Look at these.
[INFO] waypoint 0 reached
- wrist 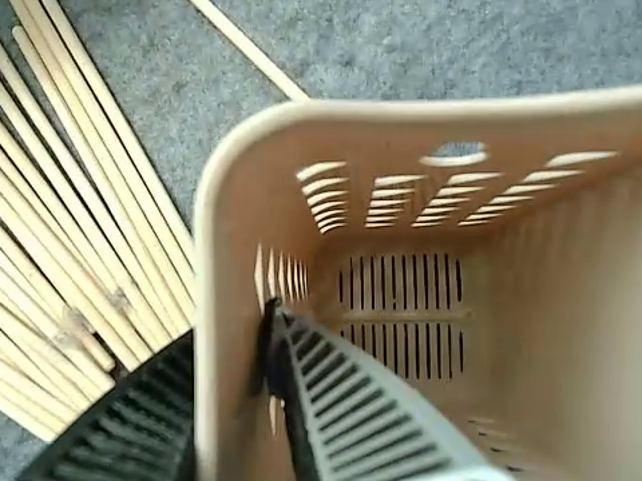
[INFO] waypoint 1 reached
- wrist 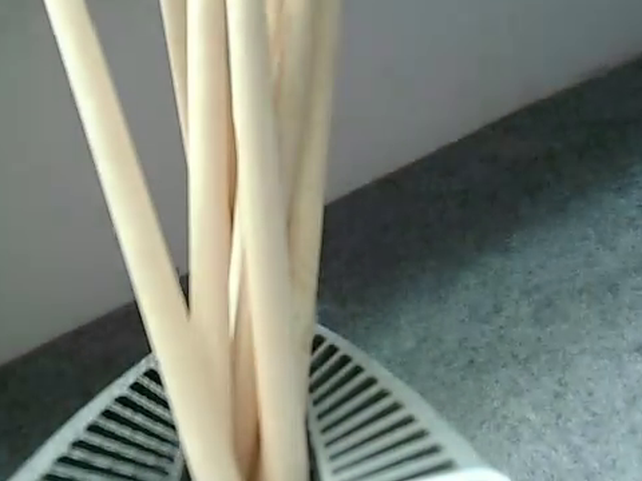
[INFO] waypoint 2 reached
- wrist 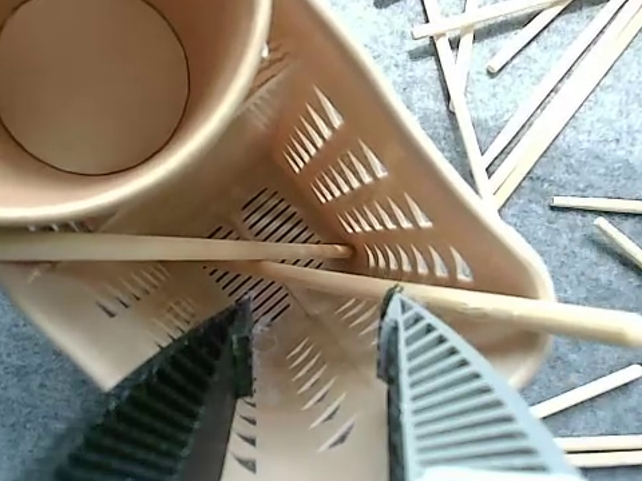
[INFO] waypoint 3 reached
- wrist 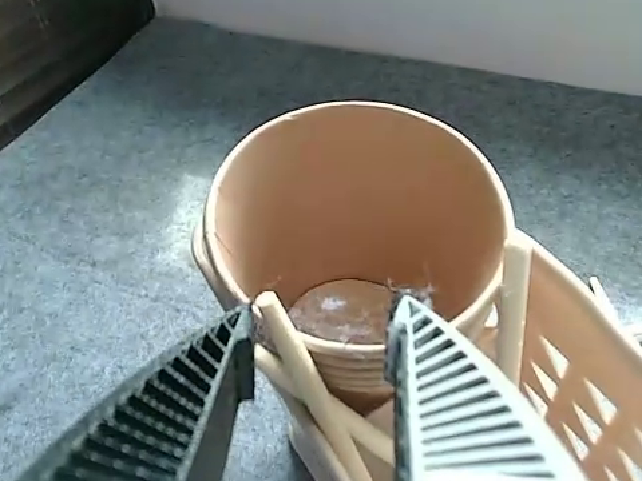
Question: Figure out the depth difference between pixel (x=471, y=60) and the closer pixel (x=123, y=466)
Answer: roughly 48.2 cm

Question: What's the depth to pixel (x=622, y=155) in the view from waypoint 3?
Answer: roughly 46.0 cm

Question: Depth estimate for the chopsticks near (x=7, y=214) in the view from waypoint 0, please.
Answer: roughly 20.8 cm

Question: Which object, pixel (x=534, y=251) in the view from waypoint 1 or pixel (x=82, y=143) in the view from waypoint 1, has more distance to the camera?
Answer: pixel (x=534, y=251) in the view from waypoint 1

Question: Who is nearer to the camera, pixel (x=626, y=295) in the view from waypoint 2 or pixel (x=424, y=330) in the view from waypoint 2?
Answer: pixel (x=424, y=330) in the view from waypoint 2

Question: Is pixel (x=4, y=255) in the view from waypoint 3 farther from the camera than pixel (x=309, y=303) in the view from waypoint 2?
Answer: yes

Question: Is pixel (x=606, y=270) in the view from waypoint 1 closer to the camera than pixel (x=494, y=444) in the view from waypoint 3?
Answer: no

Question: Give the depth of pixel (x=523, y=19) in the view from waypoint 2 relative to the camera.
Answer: roughly 27.6 cm

